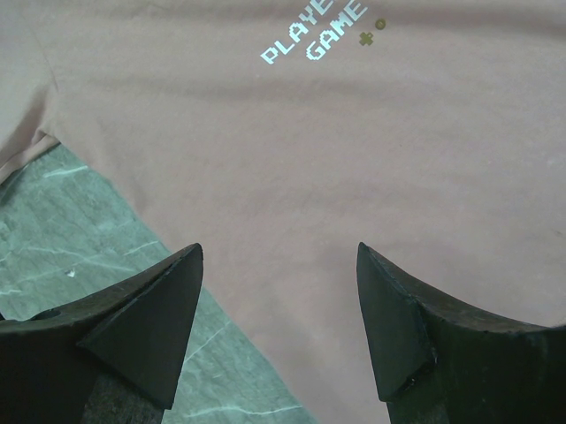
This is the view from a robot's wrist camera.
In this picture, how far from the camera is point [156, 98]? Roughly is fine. approximately 27 centimeters
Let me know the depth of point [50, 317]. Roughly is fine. approximately 7 centimeters
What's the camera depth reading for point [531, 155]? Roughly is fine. approximately 25 centimeters
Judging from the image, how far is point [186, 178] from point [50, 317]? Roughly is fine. approximately 20 centimeters
